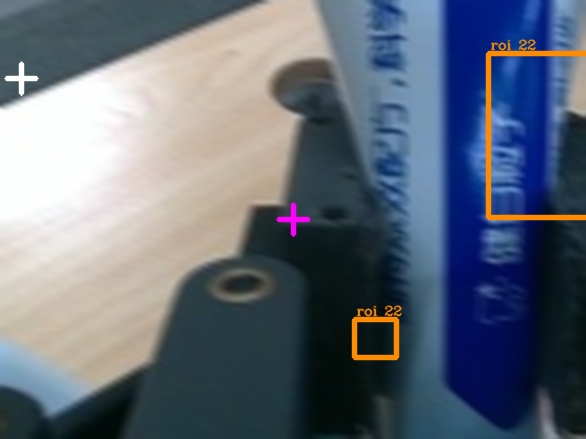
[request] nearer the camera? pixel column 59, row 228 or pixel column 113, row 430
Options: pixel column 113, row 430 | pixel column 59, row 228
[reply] pixel column 113, row 430
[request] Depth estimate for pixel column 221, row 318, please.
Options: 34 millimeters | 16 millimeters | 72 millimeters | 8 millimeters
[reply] 72 millimeters
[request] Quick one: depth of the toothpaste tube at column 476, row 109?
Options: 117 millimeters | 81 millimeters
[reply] 81 millimeters
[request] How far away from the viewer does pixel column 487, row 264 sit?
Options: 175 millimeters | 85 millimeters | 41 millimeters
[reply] 85 millimeters
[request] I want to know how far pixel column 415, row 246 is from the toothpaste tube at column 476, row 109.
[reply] 16 millimeters.
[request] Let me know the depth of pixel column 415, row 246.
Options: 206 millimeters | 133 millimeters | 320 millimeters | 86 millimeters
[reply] 86 millimeters
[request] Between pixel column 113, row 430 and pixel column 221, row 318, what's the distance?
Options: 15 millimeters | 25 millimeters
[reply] 15 millimeters
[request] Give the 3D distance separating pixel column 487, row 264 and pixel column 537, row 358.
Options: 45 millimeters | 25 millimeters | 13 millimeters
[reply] 13 millimeters
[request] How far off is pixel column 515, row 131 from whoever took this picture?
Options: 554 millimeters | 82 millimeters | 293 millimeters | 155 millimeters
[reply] 82 millimeters
